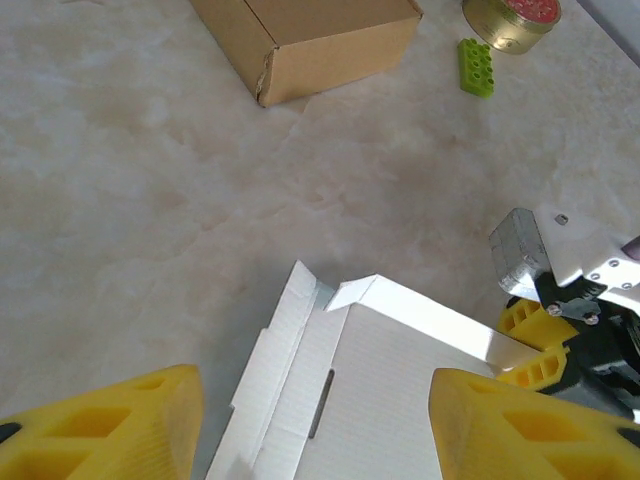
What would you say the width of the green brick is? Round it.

3 cm

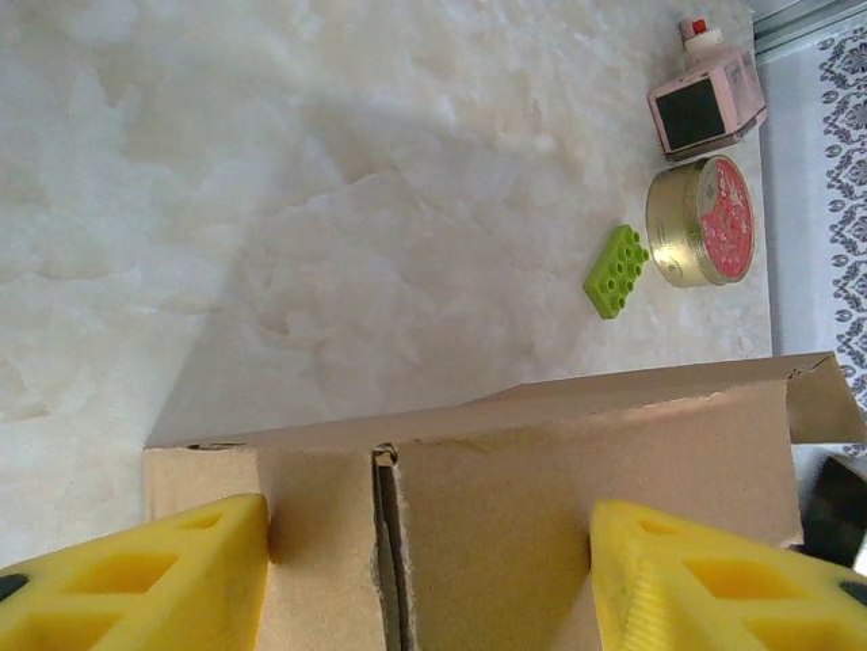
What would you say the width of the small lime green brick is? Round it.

3 cm

